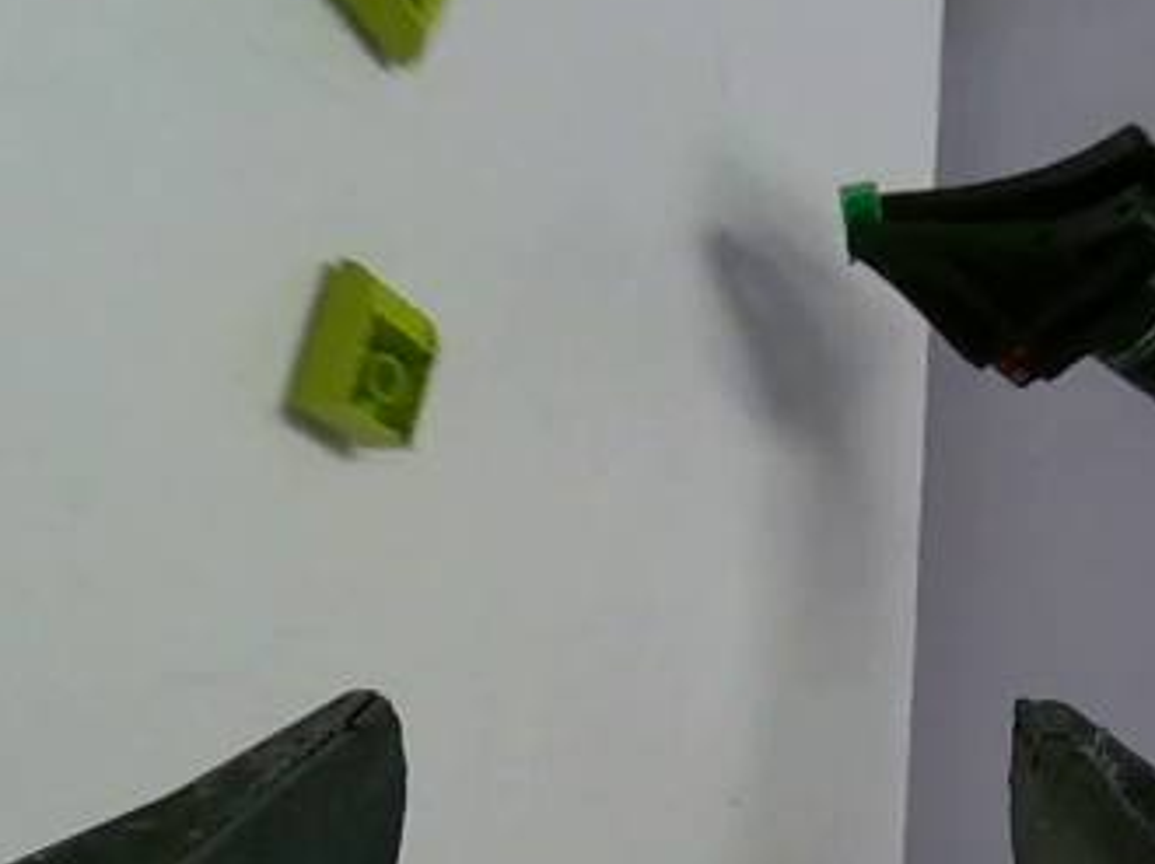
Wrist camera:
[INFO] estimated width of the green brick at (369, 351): 3.8 centimeters
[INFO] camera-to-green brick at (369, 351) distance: 39.8 centimeters
